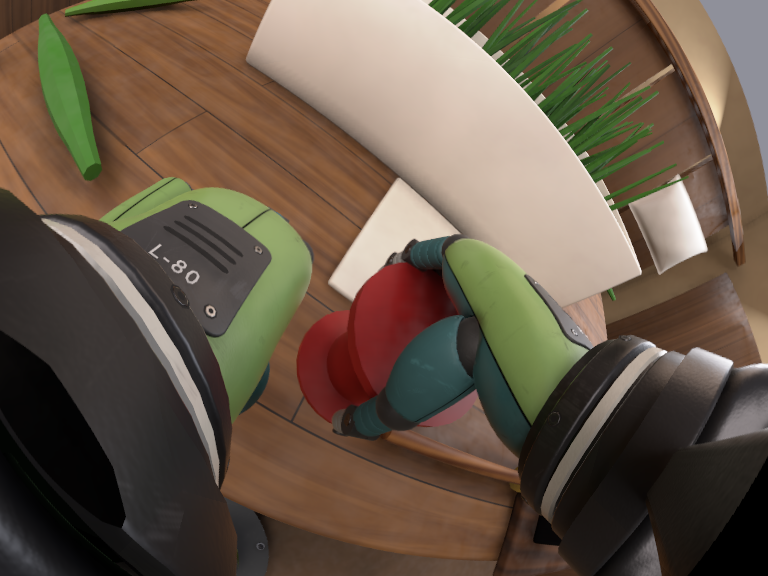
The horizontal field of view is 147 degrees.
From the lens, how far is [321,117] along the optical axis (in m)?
0.454

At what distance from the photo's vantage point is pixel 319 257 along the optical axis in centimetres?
35.0

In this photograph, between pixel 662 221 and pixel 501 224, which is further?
pixel 662 221

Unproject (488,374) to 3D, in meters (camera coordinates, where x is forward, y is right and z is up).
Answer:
(0.081, 0.031, -0.025)

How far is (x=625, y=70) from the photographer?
894 millimetres

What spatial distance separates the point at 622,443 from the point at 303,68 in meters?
0.558

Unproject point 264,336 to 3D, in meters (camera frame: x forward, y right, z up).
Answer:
(0.068, -0.029, -0.012)

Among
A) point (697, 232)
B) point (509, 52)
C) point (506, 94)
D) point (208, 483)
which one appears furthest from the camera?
point (697, 232)

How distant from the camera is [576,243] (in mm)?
459

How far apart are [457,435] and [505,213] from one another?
36.6cm

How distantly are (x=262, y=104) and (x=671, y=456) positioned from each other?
0.541m

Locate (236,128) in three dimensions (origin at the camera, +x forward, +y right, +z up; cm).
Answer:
(34.5, -20.8, 22.5)

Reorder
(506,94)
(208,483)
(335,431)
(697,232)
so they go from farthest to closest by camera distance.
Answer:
(697,232) → (506,94) → (335,431) → (208,483)

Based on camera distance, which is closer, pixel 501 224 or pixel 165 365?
pixel 165 365

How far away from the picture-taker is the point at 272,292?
78mm

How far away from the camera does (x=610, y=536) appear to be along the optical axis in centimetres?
2.9

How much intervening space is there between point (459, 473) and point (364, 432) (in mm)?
300

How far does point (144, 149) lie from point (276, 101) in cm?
23.7

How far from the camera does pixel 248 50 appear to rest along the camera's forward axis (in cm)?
42.0

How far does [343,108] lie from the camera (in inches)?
17.01

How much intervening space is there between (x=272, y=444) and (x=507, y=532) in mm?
403

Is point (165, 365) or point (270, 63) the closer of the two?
point (165, 365)

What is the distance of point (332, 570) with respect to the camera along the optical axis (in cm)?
70.7
